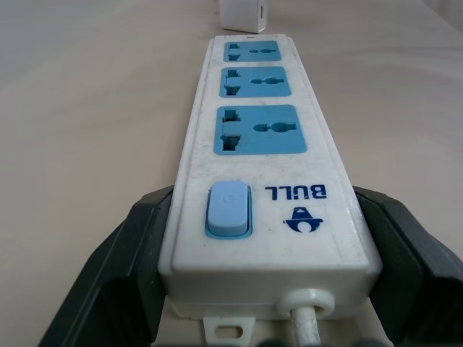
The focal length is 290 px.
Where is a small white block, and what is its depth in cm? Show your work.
Location: (242, 16)
Edges: (220, 16), (267, 16)
Apparent size = 267 - 220 = 47 px
Actual size ≈ 4.9 cm
Distance from the camera = focal length · actual size / apparent size = 290 · 4.9 / 47 = 30.2 cm
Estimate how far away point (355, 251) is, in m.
0.069
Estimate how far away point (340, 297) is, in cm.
7.5
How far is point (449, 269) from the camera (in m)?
0.057
